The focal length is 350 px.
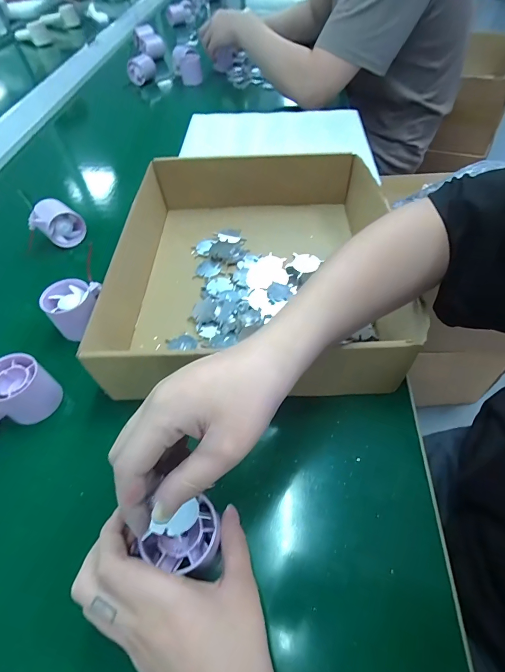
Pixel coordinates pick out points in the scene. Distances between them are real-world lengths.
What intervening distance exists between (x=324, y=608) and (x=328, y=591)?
11 millimetres

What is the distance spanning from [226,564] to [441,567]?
0.165m

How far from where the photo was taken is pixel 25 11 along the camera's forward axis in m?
1.508

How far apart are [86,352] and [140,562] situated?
172 mm

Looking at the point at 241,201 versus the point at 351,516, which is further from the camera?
the point at 241,201

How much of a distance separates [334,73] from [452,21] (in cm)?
26.8

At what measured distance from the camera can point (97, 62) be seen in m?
1.272

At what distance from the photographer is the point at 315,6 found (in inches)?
39.00

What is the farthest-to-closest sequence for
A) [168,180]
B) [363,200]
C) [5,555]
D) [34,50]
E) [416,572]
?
[34,50] → [5,555] → [168,180] → [363,200] → [416,572]

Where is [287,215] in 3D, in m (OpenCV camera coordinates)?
(0.055, -0.185, 0.547)

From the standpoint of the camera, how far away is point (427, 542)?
26.7 centimetres

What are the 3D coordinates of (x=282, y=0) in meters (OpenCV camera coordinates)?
(0.109, -1.176, 1.261)

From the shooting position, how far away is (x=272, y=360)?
215mm

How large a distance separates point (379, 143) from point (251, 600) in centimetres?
101.6

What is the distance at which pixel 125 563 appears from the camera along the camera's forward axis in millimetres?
214

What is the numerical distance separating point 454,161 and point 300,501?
1.432 meters

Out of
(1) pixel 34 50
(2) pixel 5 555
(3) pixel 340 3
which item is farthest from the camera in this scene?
(1) pixel 34 50

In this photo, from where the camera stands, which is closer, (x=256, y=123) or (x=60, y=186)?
(x=256, y=123)

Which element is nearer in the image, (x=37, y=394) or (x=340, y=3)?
(x=37, y=394)

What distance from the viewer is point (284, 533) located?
27.6cm

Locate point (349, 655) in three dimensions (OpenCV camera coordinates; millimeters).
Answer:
(65, 213, 224)

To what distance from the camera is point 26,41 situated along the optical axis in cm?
136.6

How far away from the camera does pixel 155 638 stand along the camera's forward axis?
0.197 m
